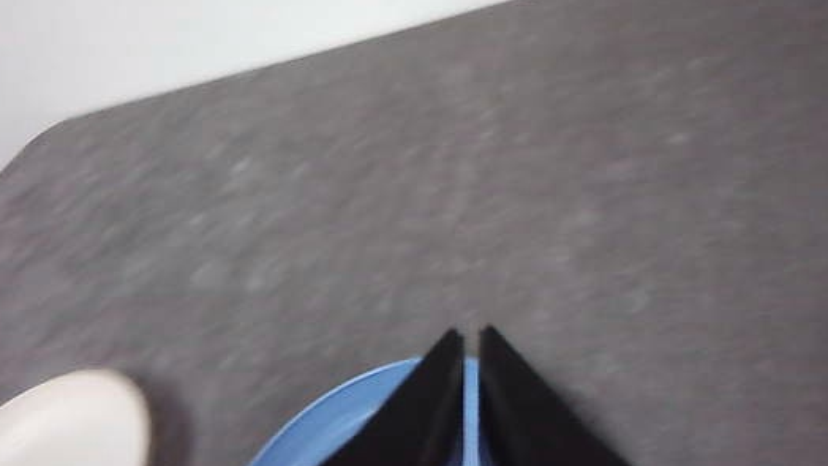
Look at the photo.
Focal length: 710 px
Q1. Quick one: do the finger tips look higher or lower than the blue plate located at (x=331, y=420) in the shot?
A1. higher

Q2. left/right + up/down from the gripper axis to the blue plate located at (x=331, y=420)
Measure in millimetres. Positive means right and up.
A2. [-74, -189]

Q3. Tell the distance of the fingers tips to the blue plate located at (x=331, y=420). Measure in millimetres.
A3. 291

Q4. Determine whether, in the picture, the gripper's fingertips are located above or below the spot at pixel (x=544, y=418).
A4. above

